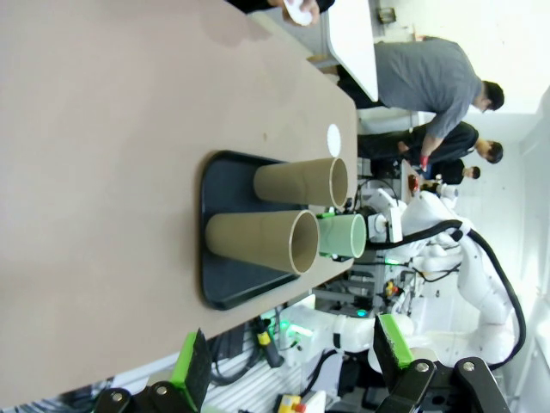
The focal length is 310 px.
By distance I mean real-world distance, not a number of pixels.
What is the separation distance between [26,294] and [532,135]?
4.518 m

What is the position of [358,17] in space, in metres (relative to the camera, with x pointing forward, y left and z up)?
(1.142, -0.360, 0.840)

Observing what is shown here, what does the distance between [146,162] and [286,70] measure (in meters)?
0.426

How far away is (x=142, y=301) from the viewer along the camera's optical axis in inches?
14.83

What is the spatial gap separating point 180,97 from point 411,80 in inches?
59.13

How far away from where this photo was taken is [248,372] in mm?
824

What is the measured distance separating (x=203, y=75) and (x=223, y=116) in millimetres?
78

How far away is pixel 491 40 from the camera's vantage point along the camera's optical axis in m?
2.533

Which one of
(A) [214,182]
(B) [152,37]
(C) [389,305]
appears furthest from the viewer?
(C) [389,305]

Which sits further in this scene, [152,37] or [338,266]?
[338,266]

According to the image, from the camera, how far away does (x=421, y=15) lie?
9.662ft

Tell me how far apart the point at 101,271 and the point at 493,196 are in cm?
466.4

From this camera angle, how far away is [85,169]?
1.004ft

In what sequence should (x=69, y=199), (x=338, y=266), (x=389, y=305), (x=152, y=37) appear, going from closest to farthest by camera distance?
(x=69, y=199) < (x=152, y=37) < (x=338, y=266) < (x=389, y=305)

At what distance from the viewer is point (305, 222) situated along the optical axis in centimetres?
44.5

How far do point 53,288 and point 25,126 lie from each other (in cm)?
17.6

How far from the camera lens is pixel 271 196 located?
0.561 metres

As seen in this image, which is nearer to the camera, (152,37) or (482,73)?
(152,37)

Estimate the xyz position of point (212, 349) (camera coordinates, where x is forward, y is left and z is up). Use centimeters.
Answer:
(67.4, 14.8, -32.3)

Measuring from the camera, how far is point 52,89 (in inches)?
10.20

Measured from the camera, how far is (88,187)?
0.311 metres

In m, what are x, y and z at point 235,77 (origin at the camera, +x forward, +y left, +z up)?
(0.517, 0.071, 0.238)

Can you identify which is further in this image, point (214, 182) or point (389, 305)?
point (389, 305)
